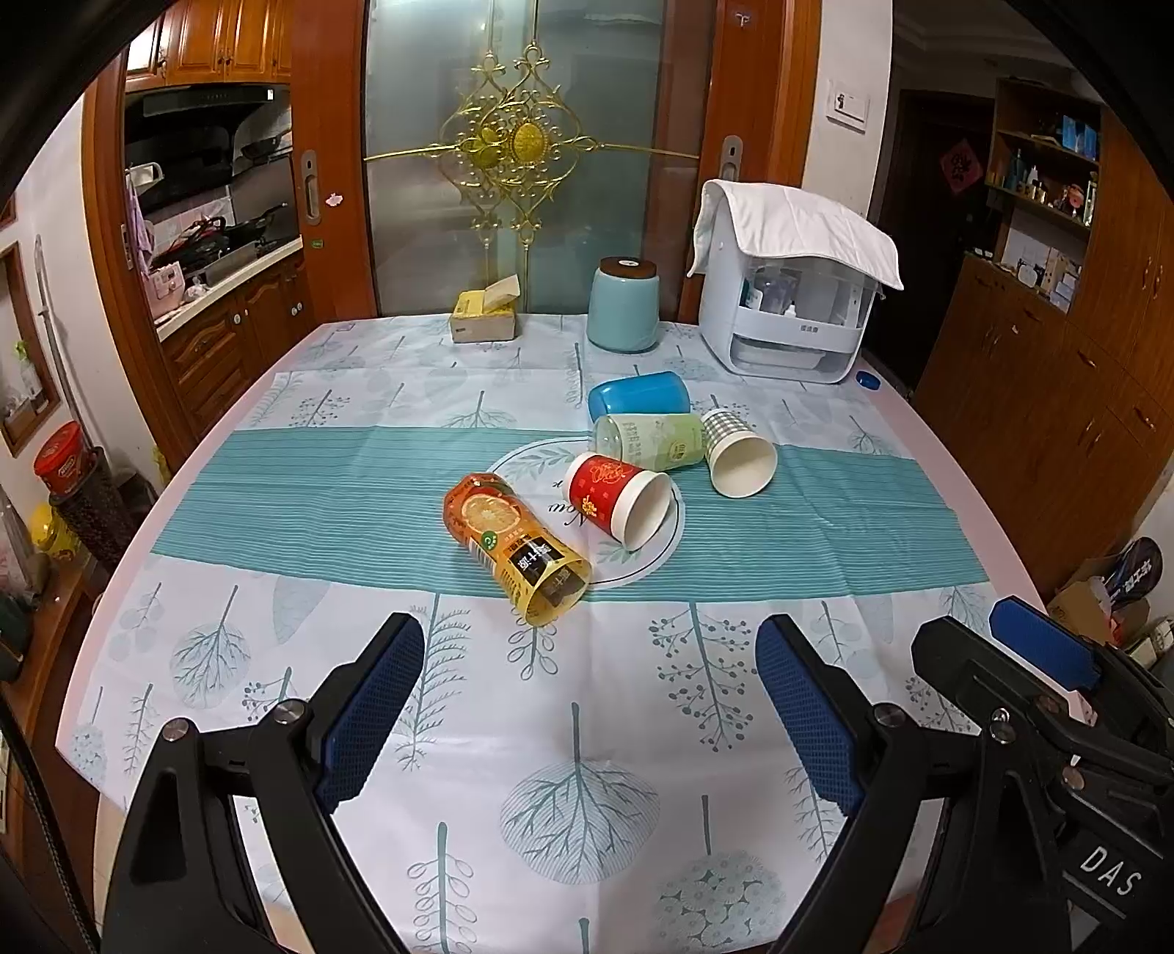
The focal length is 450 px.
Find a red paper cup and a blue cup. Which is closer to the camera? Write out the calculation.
Red paper cup: pixel (621, 500), depth ≈ 35.9 cm
Blue cup: pixel (638, 394), depth ≈ 48.3 cm
Depths: 35.9 < 48.3
Closer: red paper cup
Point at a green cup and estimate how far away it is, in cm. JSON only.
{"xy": [650, 439], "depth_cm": 42.4}
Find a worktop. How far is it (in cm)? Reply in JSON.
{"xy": [557, 748], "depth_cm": 26.5}
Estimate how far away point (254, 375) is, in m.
1.38
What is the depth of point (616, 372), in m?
0.63
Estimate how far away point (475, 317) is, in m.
0.65
